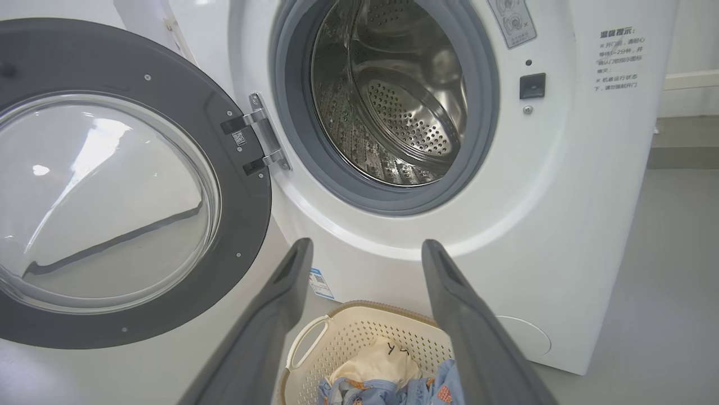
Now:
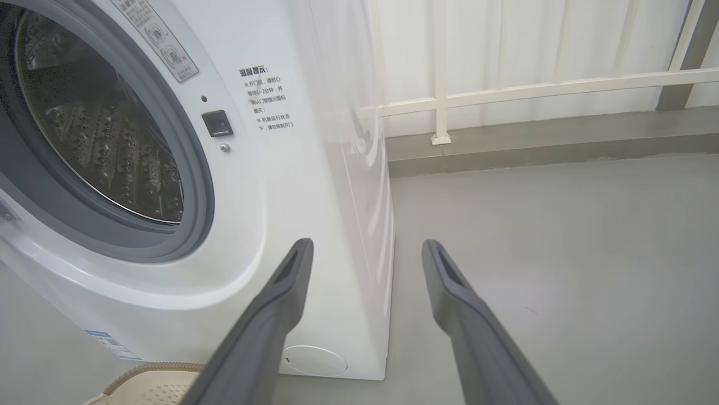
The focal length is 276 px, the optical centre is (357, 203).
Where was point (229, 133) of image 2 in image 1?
[540, 95]
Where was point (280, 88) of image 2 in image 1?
[639, 48]
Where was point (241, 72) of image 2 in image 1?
[602, 33]
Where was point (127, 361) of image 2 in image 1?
[320, 297]
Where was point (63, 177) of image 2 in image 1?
[322, 138]
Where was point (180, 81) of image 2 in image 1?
[510, 46]
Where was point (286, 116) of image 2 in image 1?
[633, 76]
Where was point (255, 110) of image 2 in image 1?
[599, 70]
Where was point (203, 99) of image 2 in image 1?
[528, 63]
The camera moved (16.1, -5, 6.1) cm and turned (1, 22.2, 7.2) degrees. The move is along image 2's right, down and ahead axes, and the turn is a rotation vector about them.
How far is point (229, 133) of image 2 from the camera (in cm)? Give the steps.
In image 1: (540, 95)
Lens distortion: small
Without the rotation = (540, 95) rotated by (-1, -22.2, -7.2) degrees = (400, 103)
Parallax in x = 400 - 229 = 171 px
Pixels from centre = 400 - 357 = 43 px
Depth = (focal length * move right - pixels from centre * move ahead) / parallax = (276 * 16.1 - 43 * 6.1) / 171 = (4443.6 - 262.3) / 171 = 4181.3 / 171 = 24.5 cm
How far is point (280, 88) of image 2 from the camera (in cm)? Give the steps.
In image 1: (639, 48)
Lens distortion: too large to triangulate
Depth by eye ~ 19.3 cm
